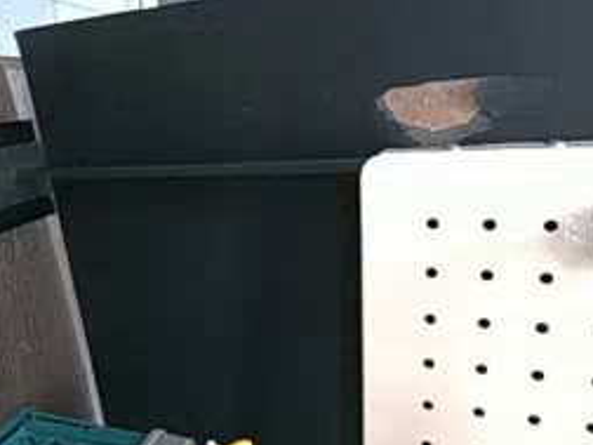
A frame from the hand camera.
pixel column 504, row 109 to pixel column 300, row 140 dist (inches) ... 4.7
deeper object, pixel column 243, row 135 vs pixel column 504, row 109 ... pixel column 243, row 135
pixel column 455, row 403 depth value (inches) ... 12.5
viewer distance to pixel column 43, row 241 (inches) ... 16.1
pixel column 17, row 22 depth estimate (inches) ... 51.1
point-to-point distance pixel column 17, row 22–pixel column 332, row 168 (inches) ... 53.2
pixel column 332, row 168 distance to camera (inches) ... 12.1
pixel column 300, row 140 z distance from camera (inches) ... 13.2
